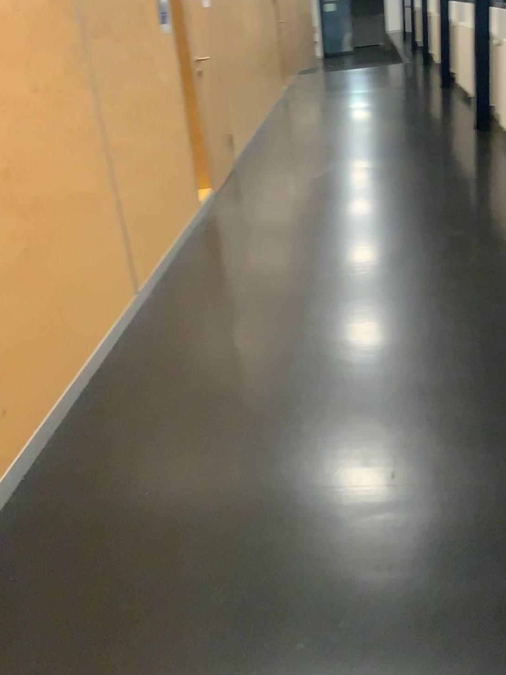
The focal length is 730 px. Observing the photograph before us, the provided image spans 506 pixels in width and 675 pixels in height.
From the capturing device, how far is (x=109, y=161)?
11.7ft

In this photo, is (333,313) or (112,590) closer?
(112,590)

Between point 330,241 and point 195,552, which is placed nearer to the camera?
point 195,552

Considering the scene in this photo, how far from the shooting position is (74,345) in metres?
3.08

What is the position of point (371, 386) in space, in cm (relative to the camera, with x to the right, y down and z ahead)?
(45, 19, 279)

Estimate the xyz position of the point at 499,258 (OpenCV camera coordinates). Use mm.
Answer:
(1300, -415, 3799)

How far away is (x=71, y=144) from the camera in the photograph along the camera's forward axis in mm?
3086

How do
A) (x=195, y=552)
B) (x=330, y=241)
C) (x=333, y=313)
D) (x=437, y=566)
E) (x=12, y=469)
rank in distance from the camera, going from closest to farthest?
(x=437, y=566), (x=195, y=552), (x=12, y=469), (x=333, y=313), (x=330, y=241)

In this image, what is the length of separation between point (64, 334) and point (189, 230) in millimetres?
2125

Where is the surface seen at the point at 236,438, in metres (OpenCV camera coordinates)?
(-0.05, 0.35, 2.59)

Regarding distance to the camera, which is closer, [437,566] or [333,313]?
[437,566]

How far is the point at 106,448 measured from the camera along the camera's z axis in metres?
2.65

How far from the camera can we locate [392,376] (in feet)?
9.32

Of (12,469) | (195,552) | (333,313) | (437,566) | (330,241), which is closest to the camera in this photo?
(437,566)

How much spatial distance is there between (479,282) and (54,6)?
2286 millimetres

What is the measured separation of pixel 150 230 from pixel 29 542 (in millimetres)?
2328

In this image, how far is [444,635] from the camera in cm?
173

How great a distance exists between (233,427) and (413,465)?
2.20 feet

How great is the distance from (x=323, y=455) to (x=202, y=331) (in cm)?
120

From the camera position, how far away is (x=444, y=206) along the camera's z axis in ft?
15.5

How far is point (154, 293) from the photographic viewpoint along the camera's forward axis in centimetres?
401

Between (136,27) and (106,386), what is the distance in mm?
2184

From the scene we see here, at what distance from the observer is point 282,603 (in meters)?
1.88
